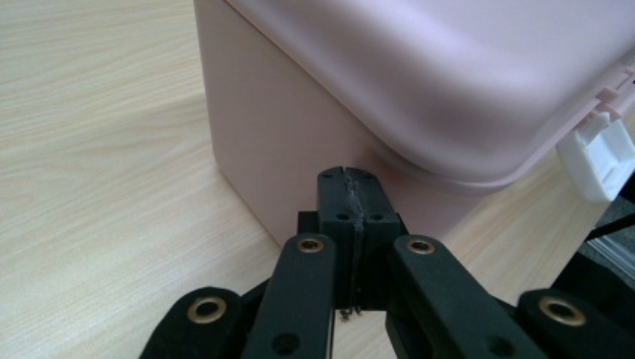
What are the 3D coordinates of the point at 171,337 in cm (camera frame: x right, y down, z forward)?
(-2.4, 2.6, 5.2)

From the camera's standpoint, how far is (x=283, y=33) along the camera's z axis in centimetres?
9.3

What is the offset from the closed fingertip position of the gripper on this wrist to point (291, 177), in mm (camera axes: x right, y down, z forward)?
(-22, -9, 43)

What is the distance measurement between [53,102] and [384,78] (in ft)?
0.902

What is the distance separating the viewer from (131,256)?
0.599 feet

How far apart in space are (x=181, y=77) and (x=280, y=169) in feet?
0.600

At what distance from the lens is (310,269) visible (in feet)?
0.213

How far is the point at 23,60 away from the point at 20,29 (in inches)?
2.00

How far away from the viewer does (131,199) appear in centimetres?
20.4

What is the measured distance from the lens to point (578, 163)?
21.4 centimetres

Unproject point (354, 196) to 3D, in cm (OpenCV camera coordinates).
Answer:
(1.0, 0.5, 9.1)

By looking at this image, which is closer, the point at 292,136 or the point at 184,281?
the point at 292,136

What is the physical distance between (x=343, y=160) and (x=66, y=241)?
0.173m

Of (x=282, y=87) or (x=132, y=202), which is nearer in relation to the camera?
(x=282, y=87)

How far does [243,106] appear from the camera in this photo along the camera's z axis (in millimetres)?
162

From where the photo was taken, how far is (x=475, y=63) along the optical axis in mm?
71

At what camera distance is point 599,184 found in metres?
0.211

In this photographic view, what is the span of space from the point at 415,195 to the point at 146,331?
0.493 feet

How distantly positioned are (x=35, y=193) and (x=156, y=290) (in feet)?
0.336

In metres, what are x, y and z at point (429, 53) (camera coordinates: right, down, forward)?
(0.025, -0.028, 0.072)

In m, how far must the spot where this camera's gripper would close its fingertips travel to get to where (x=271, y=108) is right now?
0.051

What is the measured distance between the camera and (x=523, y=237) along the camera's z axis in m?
0.236

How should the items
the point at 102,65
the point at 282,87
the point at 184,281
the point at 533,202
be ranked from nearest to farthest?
1. the point at 282,87
2. the point at 184,281
3. the point at 533,202
4. the point at 102,65

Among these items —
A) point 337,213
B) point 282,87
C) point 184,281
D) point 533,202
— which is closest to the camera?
point 337,213

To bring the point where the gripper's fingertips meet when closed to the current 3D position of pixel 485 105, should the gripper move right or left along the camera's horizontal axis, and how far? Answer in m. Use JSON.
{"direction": "right", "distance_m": 0.028}

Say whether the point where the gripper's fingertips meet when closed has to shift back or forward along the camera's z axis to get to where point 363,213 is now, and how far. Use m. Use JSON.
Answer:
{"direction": "back", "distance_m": 0.032}
